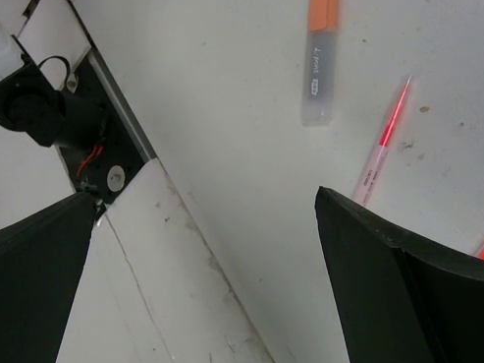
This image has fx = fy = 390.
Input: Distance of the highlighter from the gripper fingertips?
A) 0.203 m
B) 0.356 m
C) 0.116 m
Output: A
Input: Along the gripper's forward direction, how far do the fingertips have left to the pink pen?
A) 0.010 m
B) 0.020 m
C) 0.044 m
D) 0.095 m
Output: D
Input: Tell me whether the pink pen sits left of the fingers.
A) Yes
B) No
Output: B
